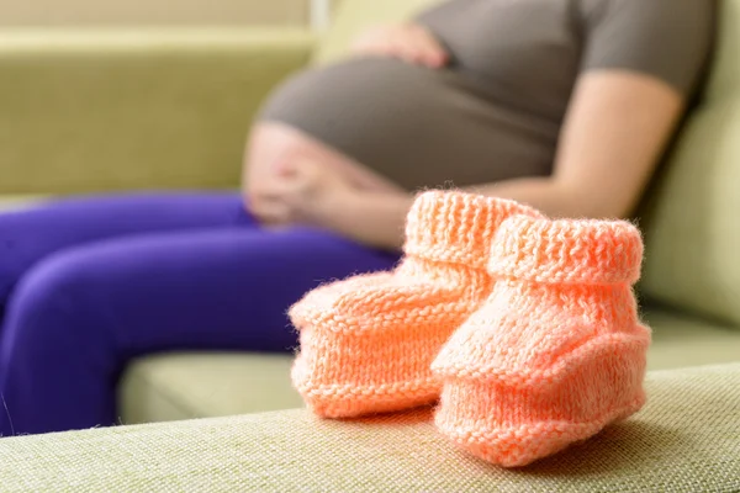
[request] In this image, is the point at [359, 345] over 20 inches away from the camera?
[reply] Yes
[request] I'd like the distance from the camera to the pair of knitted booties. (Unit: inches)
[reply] 26.1 inches
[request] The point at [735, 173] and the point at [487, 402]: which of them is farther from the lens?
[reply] The point at [735, 173]
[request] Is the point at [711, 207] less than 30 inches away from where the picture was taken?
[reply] No
